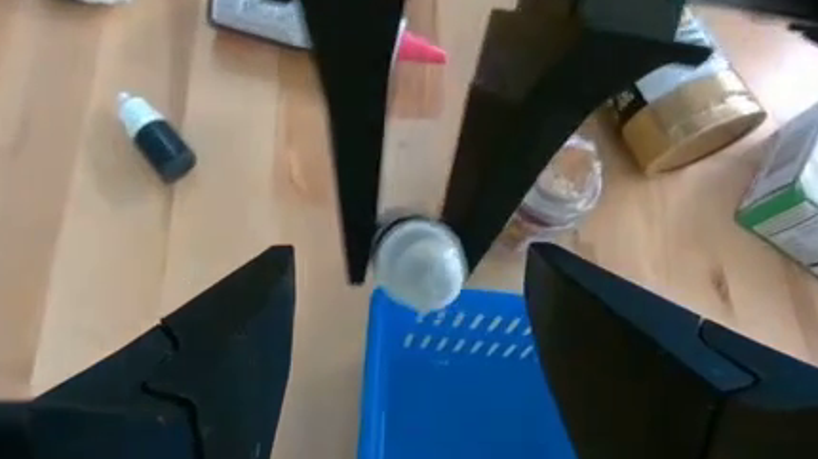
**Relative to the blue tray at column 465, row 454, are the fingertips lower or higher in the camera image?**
higher

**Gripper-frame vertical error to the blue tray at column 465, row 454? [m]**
down: 0.137 metres

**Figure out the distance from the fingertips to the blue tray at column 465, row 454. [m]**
about 0.170 metres

